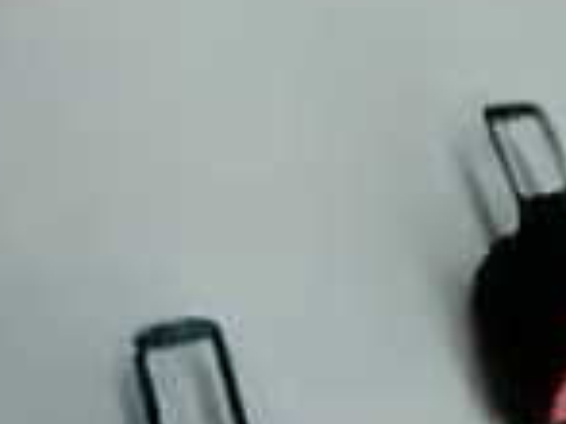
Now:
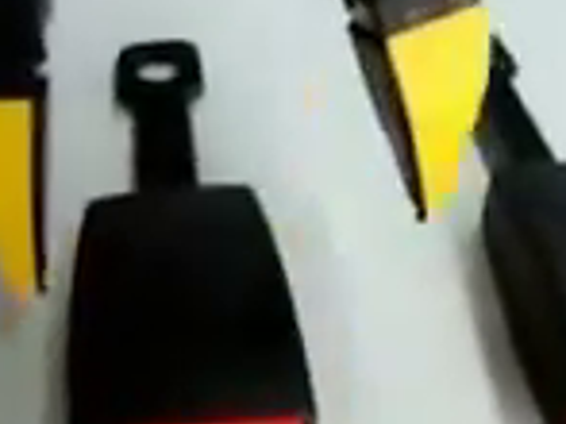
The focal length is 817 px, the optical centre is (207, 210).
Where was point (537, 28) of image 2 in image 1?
out of view
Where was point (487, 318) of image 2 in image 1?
out of view
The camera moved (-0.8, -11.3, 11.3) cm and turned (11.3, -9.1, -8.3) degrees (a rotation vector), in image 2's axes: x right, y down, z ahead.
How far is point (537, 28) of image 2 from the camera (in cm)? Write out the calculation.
In image 1: out of view, so can't triangulate
Estimated depth ~ 28.0 cm
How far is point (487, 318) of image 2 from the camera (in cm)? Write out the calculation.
In image 1: out of view, so can't triangulate
Estimated depth ~ 19.9 cm
